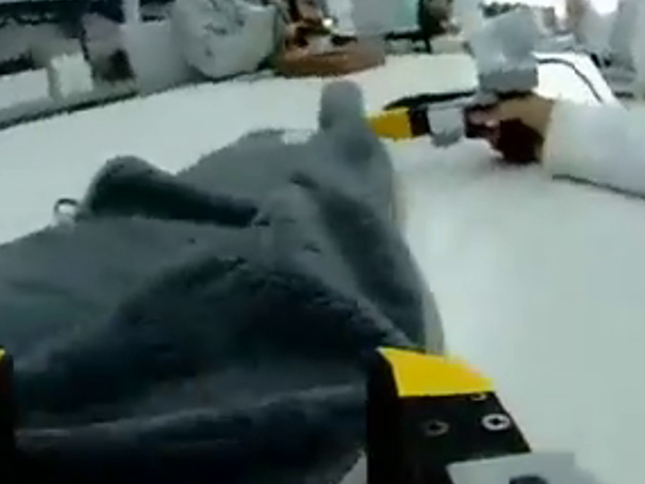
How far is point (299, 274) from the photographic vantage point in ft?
0.700

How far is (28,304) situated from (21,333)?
1.07 inches

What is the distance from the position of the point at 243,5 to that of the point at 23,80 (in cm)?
147.3

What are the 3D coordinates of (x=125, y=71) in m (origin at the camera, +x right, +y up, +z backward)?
(-1.295, 1.134, -2.854)

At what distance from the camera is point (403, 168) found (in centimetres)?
46.0

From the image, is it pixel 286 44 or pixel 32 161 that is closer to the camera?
pixel 32 161

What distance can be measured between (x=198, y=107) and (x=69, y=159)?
1.341 feet

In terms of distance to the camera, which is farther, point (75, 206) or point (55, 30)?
point (55, 30)

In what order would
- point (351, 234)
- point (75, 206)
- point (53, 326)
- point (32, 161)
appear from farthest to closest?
point (32, 161) → point (75, 206) → point (351, 234) → point (53, 326)

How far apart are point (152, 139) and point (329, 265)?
52.3 centimetres

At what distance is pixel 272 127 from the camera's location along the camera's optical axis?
68.4cm

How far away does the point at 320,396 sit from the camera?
158mm

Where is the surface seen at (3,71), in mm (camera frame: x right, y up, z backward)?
(-1848, 970, -2221)

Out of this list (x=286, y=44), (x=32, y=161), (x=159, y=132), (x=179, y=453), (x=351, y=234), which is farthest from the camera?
(x=286, y=44)

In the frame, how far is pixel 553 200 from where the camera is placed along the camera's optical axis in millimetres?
357

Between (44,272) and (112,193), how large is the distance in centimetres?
11.2

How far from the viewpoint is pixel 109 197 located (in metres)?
0.354

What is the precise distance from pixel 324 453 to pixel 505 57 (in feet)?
1.296

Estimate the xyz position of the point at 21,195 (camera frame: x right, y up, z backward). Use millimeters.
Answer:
(-313, 40, -431)

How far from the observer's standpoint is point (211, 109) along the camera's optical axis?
890 millimetres

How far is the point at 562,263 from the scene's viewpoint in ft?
0.883

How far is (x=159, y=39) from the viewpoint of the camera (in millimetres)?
1556

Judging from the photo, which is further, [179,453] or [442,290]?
[442,290]
